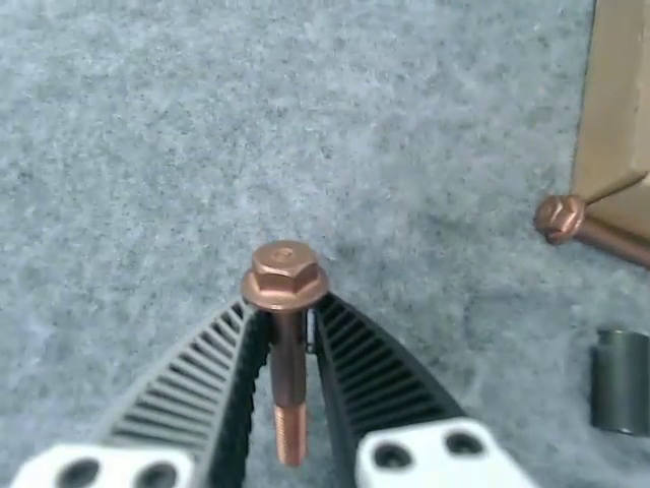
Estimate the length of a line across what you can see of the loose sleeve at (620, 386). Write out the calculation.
Real size ≈ 3.4 cm
Edges: (620, 329), (620, 432)
Size in the image = 432 - 329 = 103 px
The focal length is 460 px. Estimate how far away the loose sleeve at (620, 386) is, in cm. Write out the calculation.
Depth = focal length · real size / size in the image = 460 · 3.4 / 103 = 15.2 cm
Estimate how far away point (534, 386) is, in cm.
16.1
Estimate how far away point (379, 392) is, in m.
0.090
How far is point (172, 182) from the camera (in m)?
0.178
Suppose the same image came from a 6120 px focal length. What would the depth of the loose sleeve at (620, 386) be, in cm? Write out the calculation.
Depth = focal length · real size / size in the image = 6120 · 3.4 / 103 = 202.0 cm
